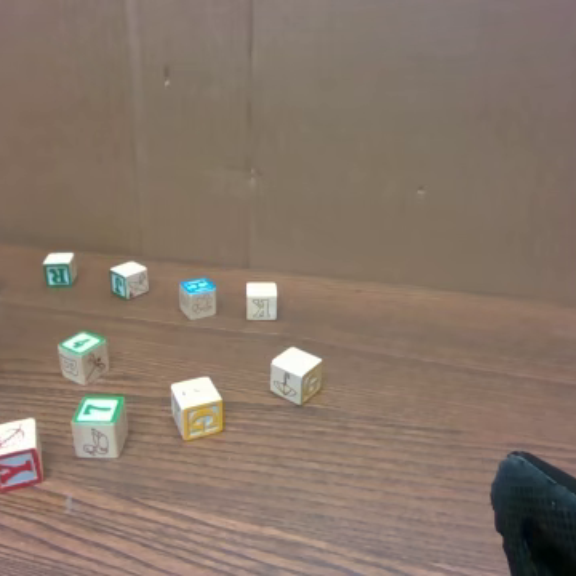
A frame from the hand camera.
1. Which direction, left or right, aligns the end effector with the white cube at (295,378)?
right
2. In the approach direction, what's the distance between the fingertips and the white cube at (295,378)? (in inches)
10.2
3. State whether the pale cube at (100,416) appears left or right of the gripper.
left
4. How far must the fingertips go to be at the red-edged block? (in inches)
11.1
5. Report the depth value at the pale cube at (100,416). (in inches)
13.6
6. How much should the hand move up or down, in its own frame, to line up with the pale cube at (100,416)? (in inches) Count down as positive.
6.0
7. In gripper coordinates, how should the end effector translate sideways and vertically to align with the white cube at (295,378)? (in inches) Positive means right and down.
1.4, 6.2
